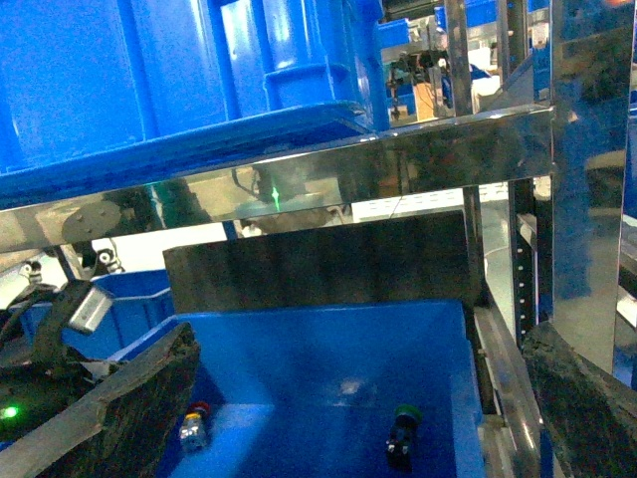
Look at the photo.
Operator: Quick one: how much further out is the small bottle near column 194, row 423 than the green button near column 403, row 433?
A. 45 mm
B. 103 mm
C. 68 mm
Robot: B
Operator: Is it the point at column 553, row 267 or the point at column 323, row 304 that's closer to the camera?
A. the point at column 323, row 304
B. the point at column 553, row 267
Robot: B
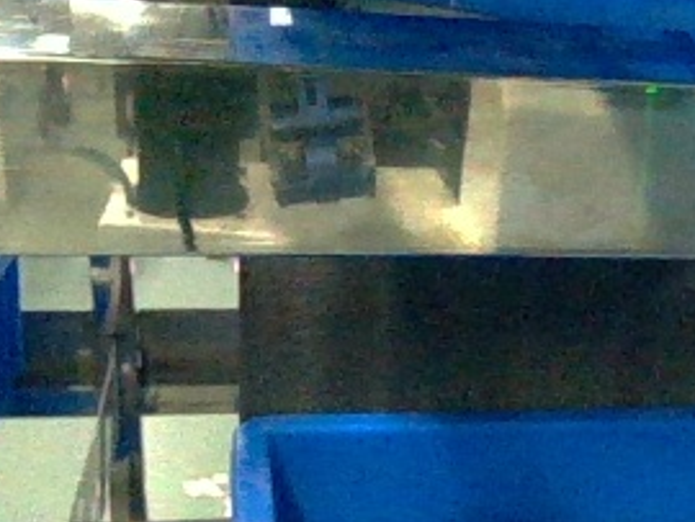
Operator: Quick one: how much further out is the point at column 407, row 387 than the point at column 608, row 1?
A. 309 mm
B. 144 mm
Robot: A
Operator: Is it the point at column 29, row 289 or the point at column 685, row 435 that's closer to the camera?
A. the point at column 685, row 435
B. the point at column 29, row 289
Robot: A
